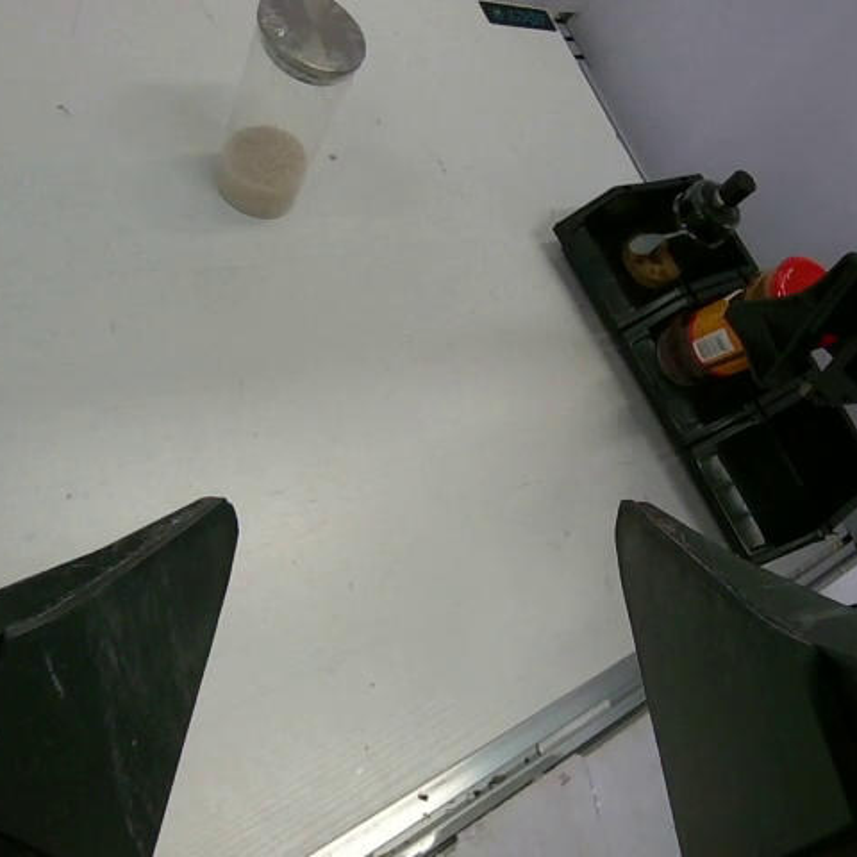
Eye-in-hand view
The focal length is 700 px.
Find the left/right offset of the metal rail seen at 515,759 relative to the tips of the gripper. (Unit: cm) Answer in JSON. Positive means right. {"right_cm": 5}
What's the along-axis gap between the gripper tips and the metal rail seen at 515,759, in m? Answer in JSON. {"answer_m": 0.05}
